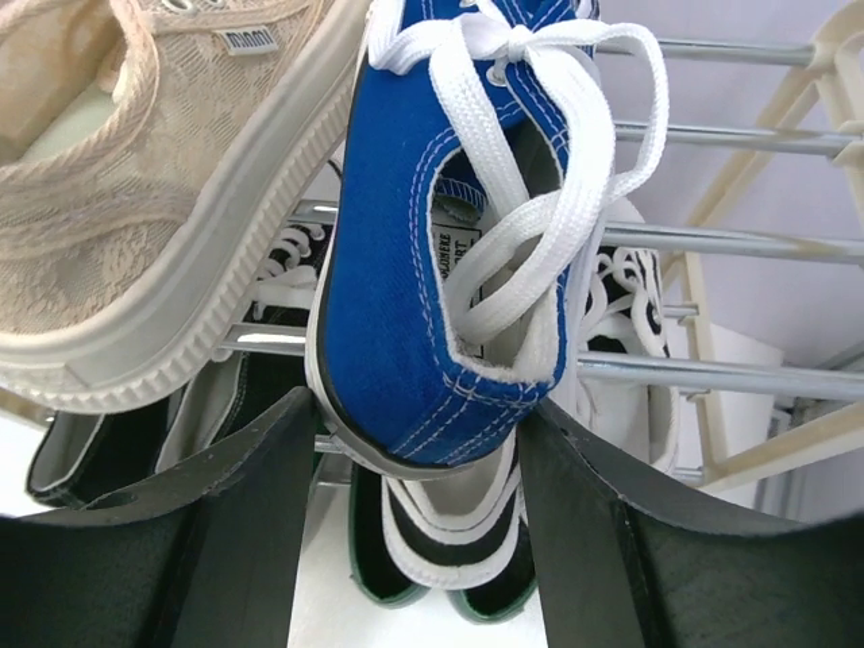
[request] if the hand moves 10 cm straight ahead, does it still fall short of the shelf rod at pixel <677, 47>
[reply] yes
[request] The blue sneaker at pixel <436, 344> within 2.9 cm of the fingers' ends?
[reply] no
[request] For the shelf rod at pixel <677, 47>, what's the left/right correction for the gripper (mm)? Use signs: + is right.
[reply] 123
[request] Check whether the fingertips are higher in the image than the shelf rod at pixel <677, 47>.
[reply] no
